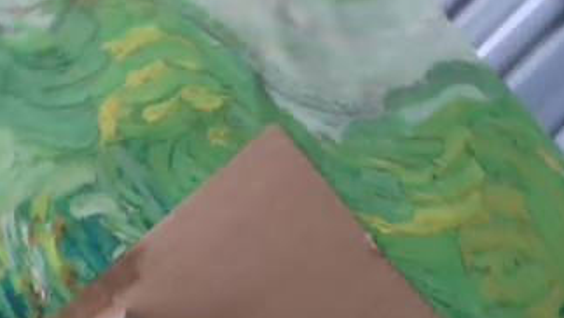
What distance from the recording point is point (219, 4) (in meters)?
0.379

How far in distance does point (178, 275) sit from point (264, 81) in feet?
0.333

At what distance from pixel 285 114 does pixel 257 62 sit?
28 millimetres

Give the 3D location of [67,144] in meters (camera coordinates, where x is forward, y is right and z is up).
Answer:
(0.365, -0.100, 0.007)

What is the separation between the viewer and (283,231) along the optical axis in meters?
0.376

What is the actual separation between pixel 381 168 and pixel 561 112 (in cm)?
9.8

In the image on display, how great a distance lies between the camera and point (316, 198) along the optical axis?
1.244 feet

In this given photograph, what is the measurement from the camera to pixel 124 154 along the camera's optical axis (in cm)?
37.0

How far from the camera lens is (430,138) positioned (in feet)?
1.294

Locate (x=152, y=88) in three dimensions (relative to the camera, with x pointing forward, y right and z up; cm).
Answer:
(37.4, -6.1, 3.4)

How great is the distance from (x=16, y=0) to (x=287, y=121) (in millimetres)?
138

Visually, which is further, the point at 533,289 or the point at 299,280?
the point at 533,289

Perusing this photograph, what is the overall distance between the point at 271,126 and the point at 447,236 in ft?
0.342

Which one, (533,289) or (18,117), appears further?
(533,289)

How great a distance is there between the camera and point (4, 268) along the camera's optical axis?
0.361m

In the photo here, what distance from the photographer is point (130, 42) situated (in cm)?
37.3

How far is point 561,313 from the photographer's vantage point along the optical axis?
403 mm

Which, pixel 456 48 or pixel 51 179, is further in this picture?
pixel 456 48

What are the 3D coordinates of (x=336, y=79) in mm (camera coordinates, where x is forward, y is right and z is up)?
(388, 26, 39)

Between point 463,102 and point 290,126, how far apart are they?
3.45 inches

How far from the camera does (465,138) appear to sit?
398 millimetres
